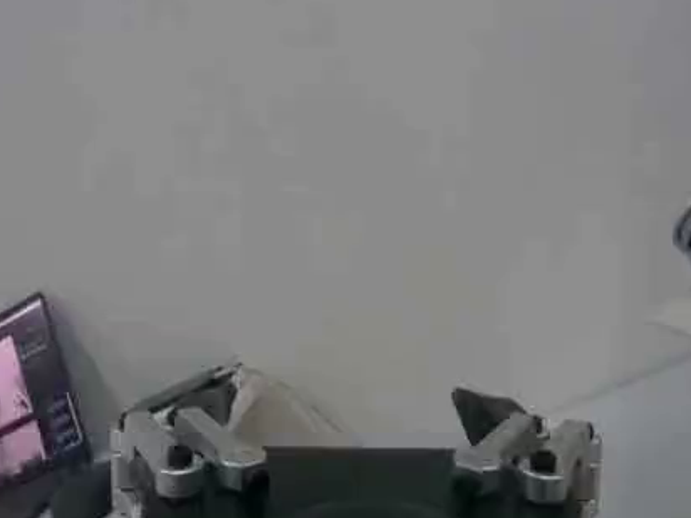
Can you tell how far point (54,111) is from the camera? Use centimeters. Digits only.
72.8
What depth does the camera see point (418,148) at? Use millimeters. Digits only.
672
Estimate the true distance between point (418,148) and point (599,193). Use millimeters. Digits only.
215
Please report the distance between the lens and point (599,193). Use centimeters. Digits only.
65.4
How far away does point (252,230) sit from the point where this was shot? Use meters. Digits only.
0.725
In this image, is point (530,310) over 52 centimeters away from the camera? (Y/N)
Y.
